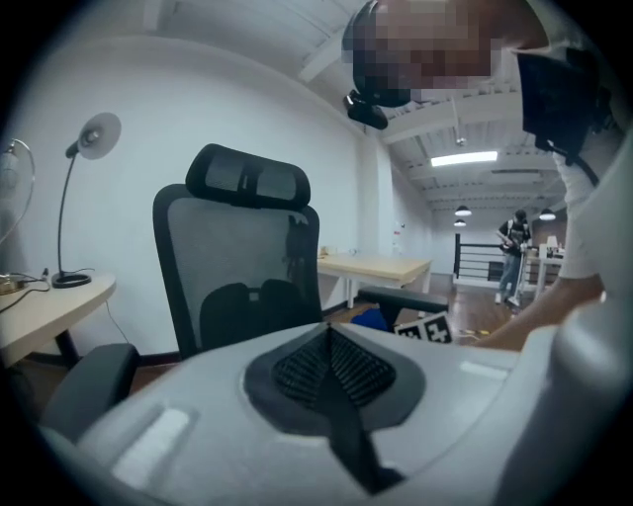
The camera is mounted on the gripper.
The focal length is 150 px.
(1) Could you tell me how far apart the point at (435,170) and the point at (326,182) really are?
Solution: I'd say 315.3 centimetres.
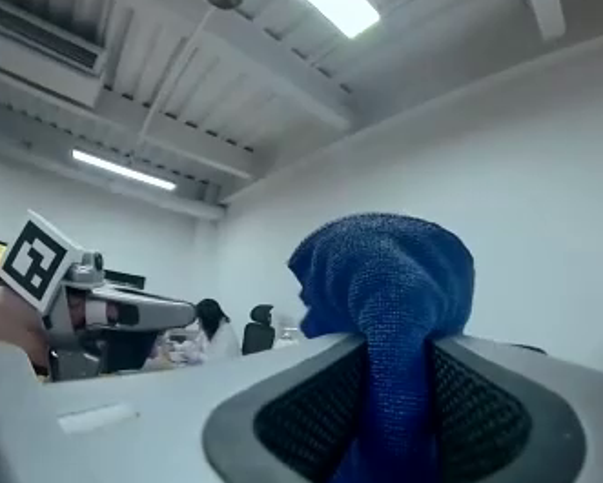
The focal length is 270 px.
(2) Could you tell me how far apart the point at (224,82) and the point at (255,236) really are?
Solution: I'd say 154.8 centimetres.
